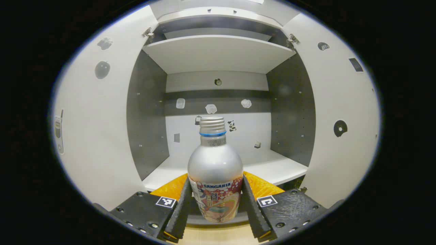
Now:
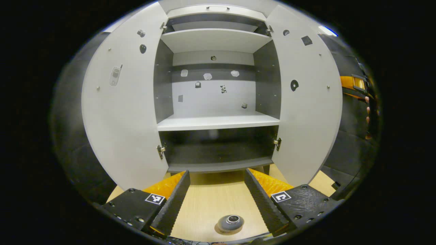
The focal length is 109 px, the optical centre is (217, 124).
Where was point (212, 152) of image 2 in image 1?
hidden
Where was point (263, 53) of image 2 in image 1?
[281, 74]
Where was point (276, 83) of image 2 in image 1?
[305, 119]
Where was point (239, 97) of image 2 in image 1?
[251, 135]
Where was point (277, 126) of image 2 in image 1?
[302, 177]
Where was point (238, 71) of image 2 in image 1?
[250, 100]
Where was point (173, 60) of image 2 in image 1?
[166, 84]
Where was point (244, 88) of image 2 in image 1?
[257, 122]
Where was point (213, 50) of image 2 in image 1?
[217, 70]
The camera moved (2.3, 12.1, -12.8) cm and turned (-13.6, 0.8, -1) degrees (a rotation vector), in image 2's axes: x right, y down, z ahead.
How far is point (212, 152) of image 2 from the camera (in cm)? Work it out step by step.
Match in image 1: hidden, so can't triangulate
Depth: about 49.2 cm
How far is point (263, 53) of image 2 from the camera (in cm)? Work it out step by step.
Match in image 1: (281, 74)
Lens distortion: too large to triangulate
Depth: about 41.6 cm
